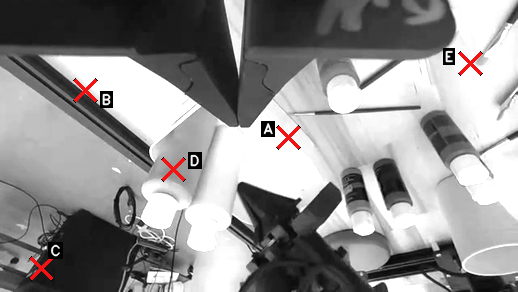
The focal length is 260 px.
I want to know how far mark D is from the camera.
0.256 meters
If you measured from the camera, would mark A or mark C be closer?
mark A
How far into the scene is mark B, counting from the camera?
0.347 meters
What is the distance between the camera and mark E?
0.289 meters
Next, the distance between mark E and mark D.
0.340 meters
